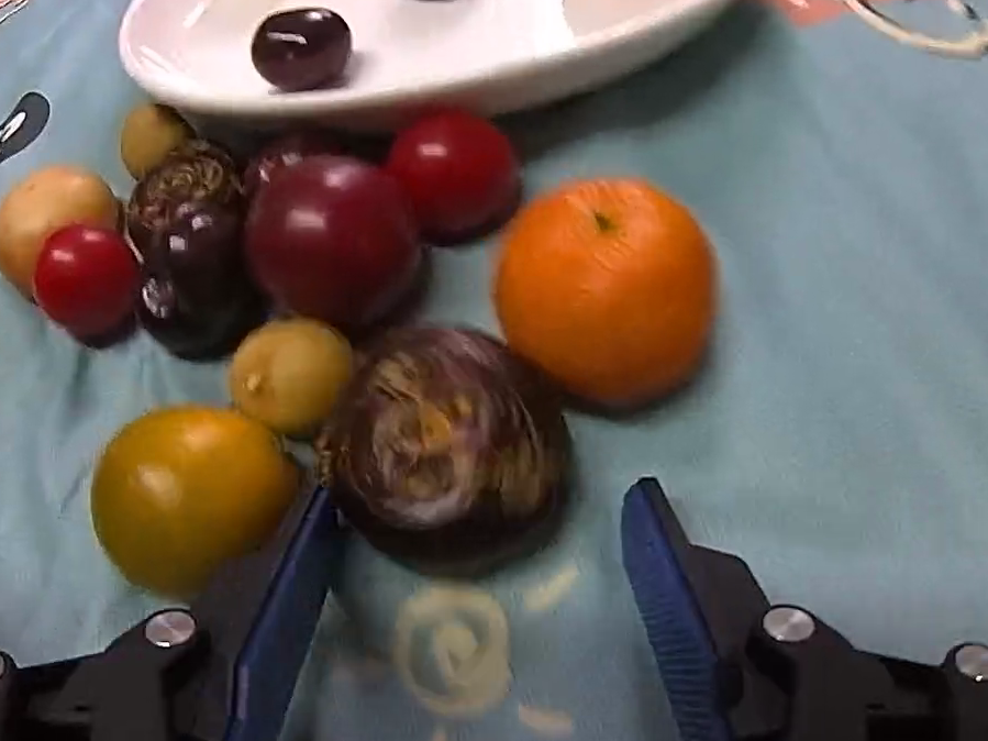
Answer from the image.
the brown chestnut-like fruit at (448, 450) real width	0.043 m
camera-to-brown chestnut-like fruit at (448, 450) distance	0.110 m
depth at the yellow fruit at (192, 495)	0.109 m
